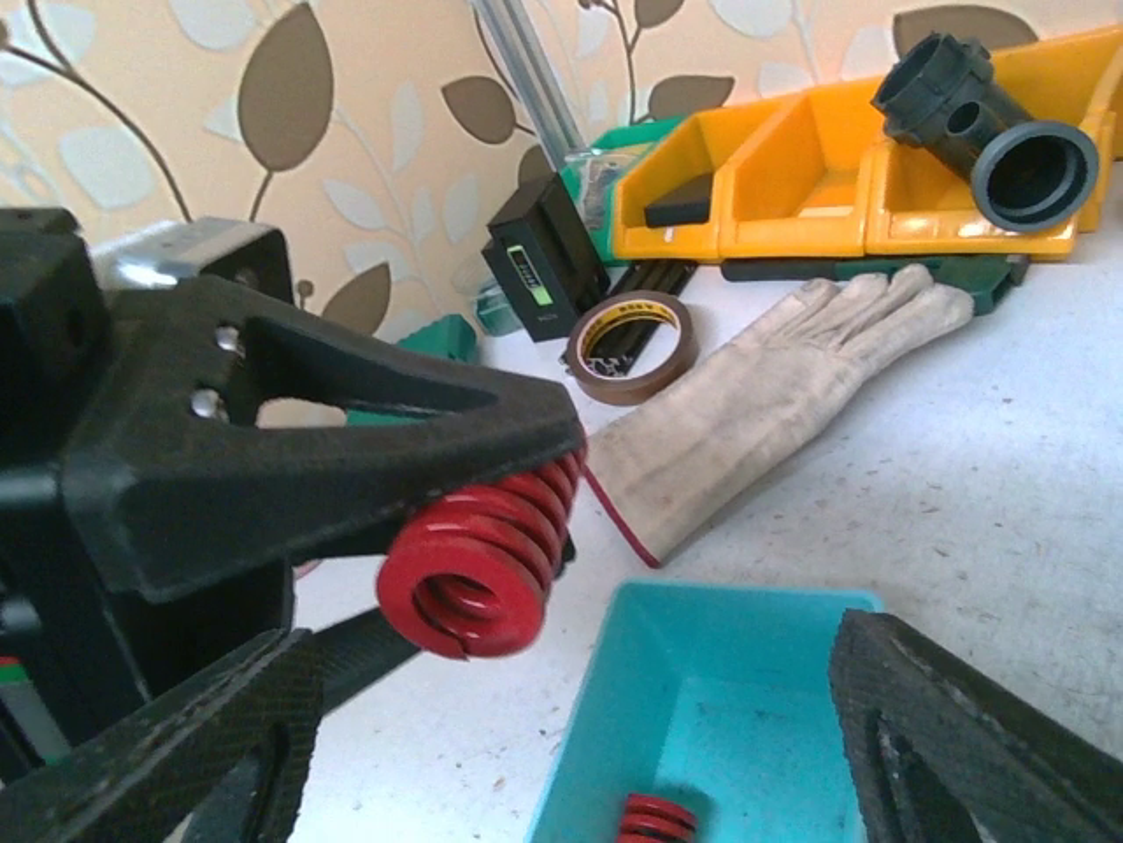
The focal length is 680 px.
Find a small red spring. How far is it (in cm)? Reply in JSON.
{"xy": [465, 578], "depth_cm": 12.4}
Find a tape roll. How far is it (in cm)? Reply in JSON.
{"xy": [637, 306], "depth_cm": 53.6}
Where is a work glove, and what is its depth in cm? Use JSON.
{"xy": [669, 464], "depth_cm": 41.6}
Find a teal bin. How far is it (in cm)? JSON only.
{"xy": [704, 712], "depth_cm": 30.8}
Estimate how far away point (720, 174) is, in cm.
54.1
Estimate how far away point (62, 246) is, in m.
0.10
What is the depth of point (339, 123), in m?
0.64
